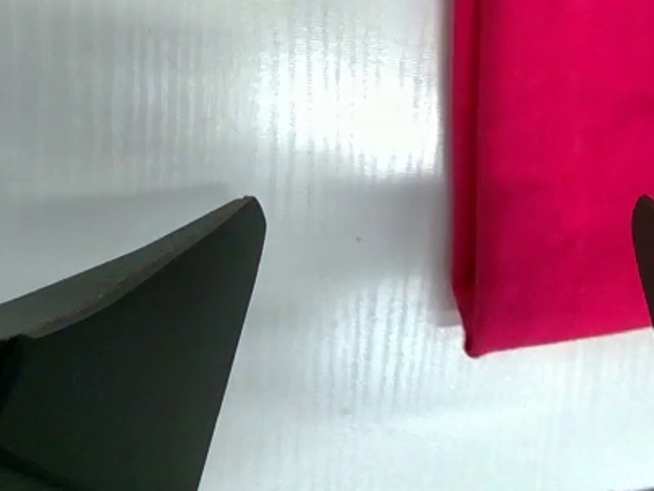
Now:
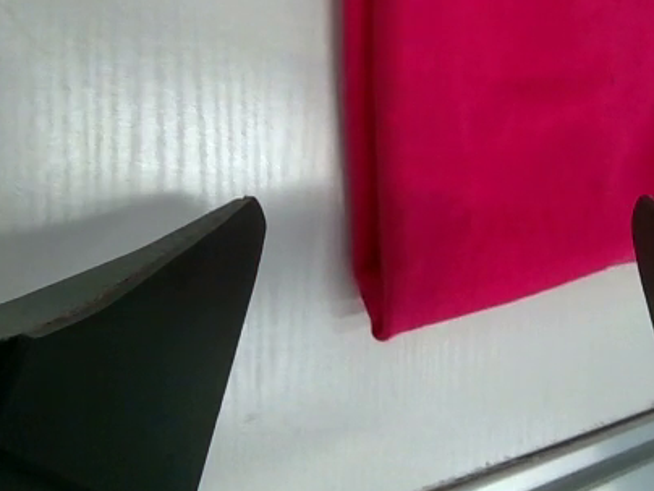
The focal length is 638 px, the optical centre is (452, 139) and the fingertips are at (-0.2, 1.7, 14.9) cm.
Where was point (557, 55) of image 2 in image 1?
out of view
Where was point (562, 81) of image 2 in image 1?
out of view
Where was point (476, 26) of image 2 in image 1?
[595, 39]
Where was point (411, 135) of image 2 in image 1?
[515, 149]
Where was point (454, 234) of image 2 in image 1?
[556, 256]
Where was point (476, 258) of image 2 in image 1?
[580, 284]
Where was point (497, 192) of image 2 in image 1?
[610, 214]
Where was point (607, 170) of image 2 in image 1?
out of view
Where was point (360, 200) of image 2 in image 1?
[461, 209]
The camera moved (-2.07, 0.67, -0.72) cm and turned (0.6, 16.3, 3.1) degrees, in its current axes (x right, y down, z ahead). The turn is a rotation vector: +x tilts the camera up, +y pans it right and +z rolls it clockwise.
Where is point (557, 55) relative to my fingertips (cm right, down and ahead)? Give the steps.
Same point in image 1: out of view, so can't triangulate
Estimated depth ≈ 22.4 cm
Right of the camera = (x - centre x) · depth / focal length = (557 - 452) · 22.4 / 638 = 3.7 cm
Down from the camera = (y - centre y) · depth / focal length = (55 - 139) · 22.4 / 638 = -2.9 cm
From the fingertips = (right, down, depth) - fingertips = (3.7, -2.9, 22.4) - (-0.2, 1.7, 14.9) = (3.9, -4.6, 7.5) cm
Between the fingers? no
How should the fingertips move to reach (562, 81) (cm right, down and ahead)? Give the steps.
Same point in image 1: out of view, so can't triangulate
Estimated depth ≈ 22.6 cm
Right of the camera = (x - centre x) · depth / focal length = (562 - 452) · 22.6 / 638 = 3.9 cm
Down from the camera = (y - centre y) · depth / focal length = (81 - 139) · 22.6 / 638 = -2.1 cm
From the fingertips = (right, down, depth) - fingertips = (3.9, -2.1, 22.6) - (-0.2, 1.7, 14.9) = (4.1, -3.8, 7.7) cm
Between the fingers? no
